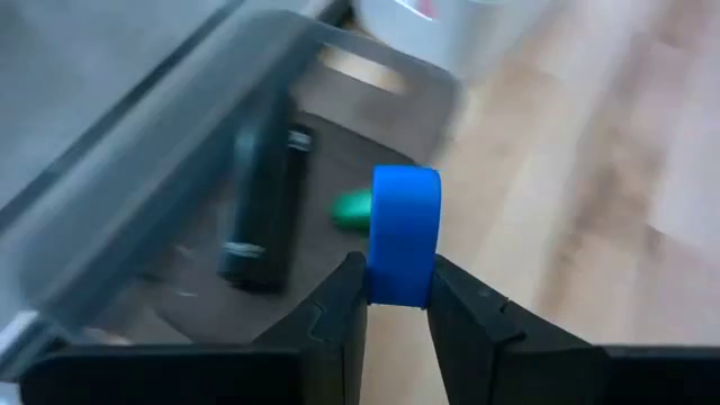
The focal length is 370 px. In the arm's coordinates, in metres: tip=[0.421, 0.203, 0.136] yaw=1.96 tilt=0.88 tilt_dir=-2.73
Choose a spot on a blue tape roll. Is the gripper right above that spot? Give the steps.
Blue tape roll: pixel (402, 234)
Spot straight below the gripper: (396, 270)
Offset right in the picture ≈ -0.001 m
Offset up in the picture ≈ 0.001 m
Picture right, in the arm's axes = (cos(yaw), sin(yaw)) = (cos(1.96), sin(1.96)) = (-0.379, 0.925)
Picture up, in the arm's axes = (-sin(yaw), cos(yaw)) = (-0.925, -0.379)
Move = offset right × picture right + offset up × picture up = -0.001 × (-0.379, 0.925) + 0.001 × (-0.925, -0.379) = (-0.001, -0.001) m
Goal = tip + move = (0.421, 0.203) + (-0.001, -0.001) = (0.420, 0.202) m
Length of the move = √((-0.001)² + (-0.001)²) = 0.001 m
Lined up (within 0.02 m)? 0.001 < 0.02, so yes
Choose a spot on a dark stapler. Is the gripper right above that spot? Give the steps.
Dark stapler: pixel (264, 214)
Spot straight below the gripper: (396, 270)
Offset right in the picture ≈ -0.074 m
Offset up in the picture ≈ 0.070 m
Picture right, in the arm's axes = (cos(yaw), sin(yaw)) = (cos(1.96), sin(1.96)) = (-0.379, 0.925)
Picture up, in the arm's axes = (-sin(yaw), cos(yaw)) = (-0.925, -0.379)
Move = offset right × picture right + offset up × picture up = -0.074 × (-0.379, 0.925) + 0.070 × (-0.925, -0.379) = (-0.037, -0.095) m
Goal = tip + move = (0.421, 0.203) + (-0.037, -0.095) = (0.384, 0.108) m
Length of the move = √((-0.037)² + (-0.095)²) = 0.102 m
Lined up (within 0.02 m)? 0.102 ≥ 0.02, so no
